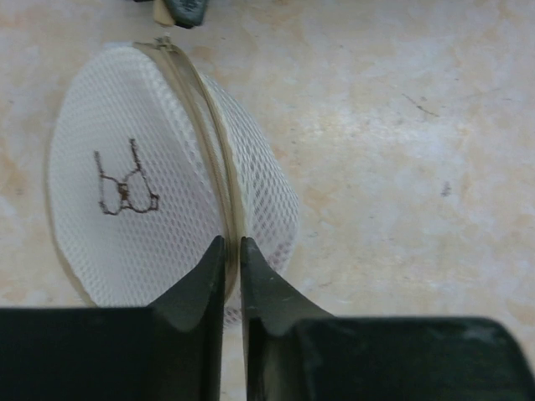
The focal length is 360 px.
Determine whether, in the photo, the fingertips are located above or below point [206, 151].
below

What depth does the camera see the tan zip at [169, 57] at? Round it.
~17 cm

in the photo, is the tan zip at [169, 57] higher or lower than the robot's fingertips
higher

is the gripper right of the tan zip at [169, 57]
yes

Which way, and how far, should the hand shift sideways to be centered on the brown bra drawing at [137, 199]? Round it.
left: 5 cm

